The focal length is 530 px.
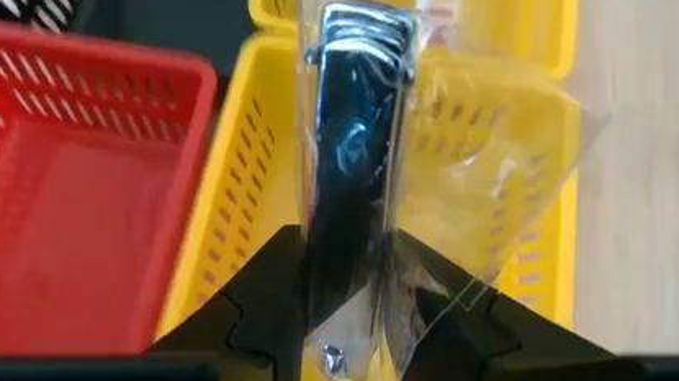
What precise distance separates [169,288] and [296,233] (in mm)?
72

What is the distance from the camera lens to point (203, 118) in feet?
0.56

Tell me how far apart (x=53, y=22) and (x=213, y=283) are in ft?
0.49

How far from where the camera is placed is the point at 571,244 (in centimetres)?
16.5

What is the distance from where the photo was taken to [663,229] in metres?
0.23

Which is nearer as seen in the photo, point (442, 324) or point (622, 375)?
point (622, 375)

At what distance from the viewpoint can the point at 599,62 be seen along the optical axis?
0.822 ft

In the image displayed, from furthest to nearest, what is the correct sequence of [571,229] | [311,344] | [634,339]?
[634,339], [571,229], [311,344]

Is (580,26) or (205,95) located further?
(580,26)

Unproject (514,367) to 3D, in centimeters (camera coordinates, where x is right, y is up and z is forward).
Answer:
(1.8, -1.8, 5.7)

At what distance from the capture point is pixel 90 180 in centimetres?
21.8

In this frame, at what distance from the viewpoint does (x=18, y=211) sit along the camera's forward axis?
0.692 ft

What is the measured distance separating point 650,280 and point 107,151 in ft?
0.75

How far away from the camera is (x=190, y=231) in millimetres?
157

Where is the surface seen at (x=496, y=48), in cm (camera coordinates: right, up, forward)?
(7.0, 6.4, 24.2)

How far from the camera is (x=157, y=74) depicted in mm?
179

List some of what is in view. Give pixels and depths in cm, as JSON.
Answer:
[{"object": "razor", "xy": [352, 110], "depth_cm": 7.3}, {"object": "red basket", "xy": [13, 192], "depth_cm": 21.3}]

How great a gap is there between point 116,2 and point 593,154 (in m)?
0.23
